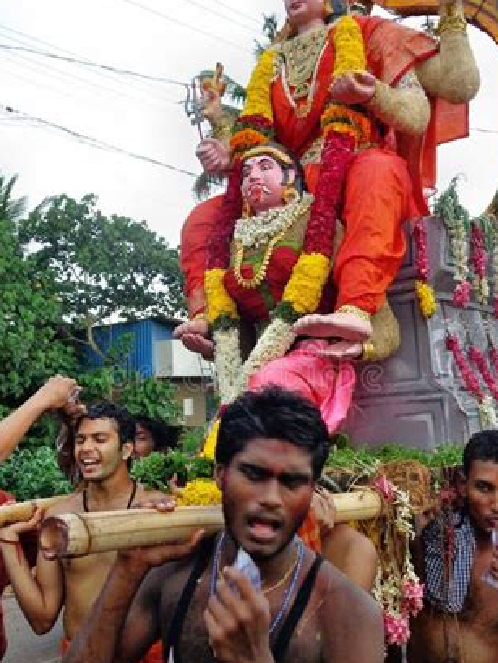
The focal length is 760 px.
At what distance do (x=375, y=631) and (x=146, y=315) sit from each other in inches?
736

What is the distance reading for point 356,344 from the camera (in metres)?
3.51

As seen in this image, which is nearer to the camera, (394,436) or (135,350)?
(394,436)

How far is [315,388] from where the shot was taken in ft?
11.3

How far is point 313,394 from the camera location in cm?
342

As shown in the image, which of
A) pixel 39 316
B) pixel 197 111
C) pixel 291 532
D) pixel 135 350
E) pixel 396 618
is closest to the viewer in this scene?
pixel 291 532

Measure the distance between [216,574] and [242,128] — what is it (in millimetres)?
3216

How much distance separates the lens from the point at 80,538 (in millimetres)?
1506

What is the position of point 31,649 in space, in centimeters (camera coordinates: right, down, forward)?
(-177, 259, 610)

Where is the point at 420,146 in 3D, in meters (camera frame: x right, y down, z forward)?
(0.96, -1.02, 4.27)

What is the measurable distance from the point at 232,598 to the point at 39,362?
951 centimetres

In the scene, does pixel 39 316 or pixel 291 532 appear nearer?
pixel 291 532

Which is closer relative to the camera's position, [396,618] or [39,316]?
[396,618]

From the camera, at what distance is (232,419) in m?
1.55

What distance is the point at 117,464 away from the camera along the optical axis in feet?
10.2

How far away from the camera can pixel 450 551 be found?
271 centimetres

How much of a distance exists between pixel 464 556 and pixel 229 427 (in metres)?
1.51

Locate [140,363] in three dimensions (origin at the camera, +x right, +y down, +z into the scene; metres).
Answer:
(-2.65, 0.80, 18.52)

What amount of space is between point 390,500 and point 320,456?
1372 millimetres

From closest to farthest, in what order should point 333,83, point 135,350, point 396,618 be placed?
point 396,618
point 333,83
point 135,350

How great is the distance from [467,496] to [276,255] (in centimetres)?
170

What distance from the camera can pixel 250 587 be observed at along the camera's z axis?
1.17 m

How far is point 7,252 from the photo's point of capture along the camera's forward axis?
34.3 ft
